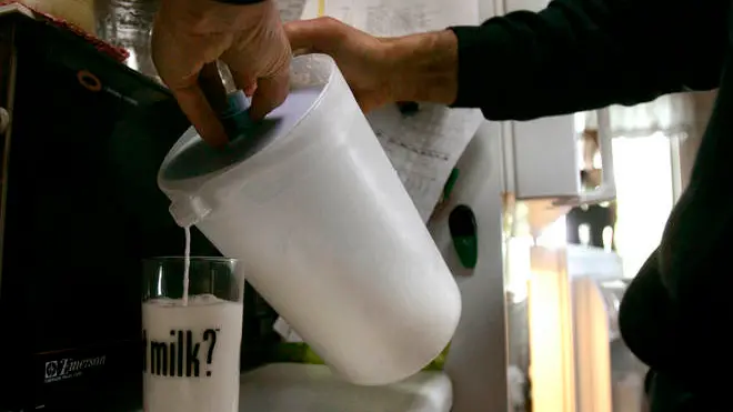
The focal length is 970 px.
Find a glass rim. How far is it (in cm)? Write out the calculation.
Pixel: (191, 259)
Endpoints: (142, 259), (238, 260)
Apparent span = √((238 − 142)² + (260 − 259)²) = 96 px
Actual span ≈ 6.7 cm
Distance = focal length × actual span / apparent span = 970 × 6.7 / 96 = 67.7 cm
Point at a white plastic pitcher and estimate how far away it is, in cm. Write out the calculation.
Pixel: (322, 229)
Endpoints: (191, 129), (427, 362)
Apparent span = √((427 − 191)² + (362 − 129)²) = 332 px
Actual span ≈ 23.8 cm
Distance = focal length × actual span / apparent span = 970 × 23.8 / 332 = 69.5 cm
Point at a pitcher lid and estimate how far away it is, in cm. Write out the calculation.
Pixel: (236, 156)
Endpoints: (169, 196), (331, 62)
Apparent span = √((331 − 169)² + (196 − 62)²) = 210 px
Actual span ≈ 14.3 cm
Distance = focal length × actual span / apparent span = 970 × 14.3 / 210 = 66.1 cm
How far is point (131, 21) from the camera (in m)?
0.934
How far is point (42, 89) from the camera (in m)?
0.673
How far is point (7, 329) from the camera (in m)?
0.645
